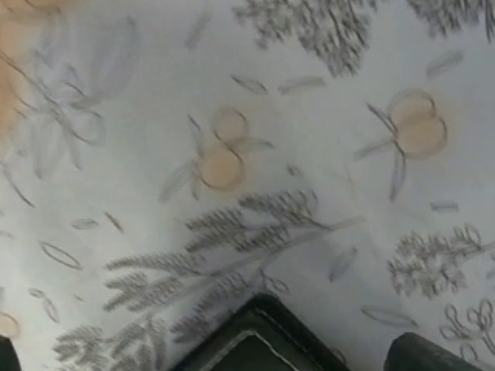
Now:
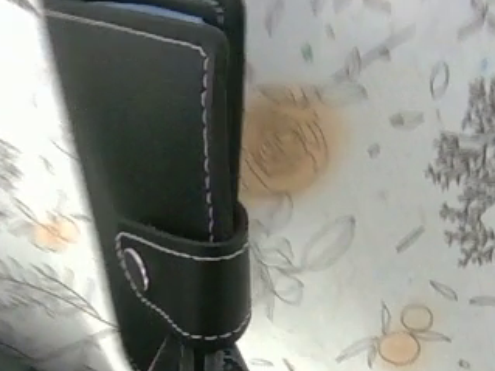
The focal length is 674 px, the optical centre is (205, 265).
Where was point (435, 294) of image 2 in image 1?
[242, 91]
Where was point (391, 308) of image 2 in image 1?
[200, 121]
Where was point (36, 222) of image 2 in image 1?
out of view
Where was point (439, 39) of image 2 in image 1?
out of view
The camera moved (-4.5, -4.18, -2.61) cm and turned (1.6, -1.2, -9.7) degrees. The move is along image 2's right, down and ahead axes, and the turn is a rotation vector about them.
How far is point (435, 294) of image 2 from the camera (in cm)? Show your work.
Match in image 1: (242, 91)
Lens distortion: small
Without the rotation = (242, 91) rotated by (-1.6, 1.2, 9.7) degrees = (283, 120)
Shift in y = 120 - 294 = -174 px
Pixels from centre = 120 - 265 = -145 px
Depth = (focal length * move down - pixels from centre * move ahead) / shift = (674 * (-4.18) - (-145) * (-2.61)) / (-174) = (-2817.32 - 378.45) / (-174) = -3195.77 / (-174) = 18.4 cm
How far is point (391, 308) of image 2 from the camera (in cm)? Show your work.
Match in image 1: (200, 121)
Lens distortion: small
Without the rotation = (200, 121) rotated by (-1.6, 1.2, 9.7) degrees = (237, 143)
Shift in y = 143 - 308 = -165 px
Pixels from centre = 143 - 265 = -122 px
Depth = (focal length * move down - pixels from centre * move ahead) / shift = (674 * (-4.18) - (-122) * (-2.61)) / (-165) = (-2817.32 - 318.42) / (-165) = -3135.74 / (-165) = 19.0 cm
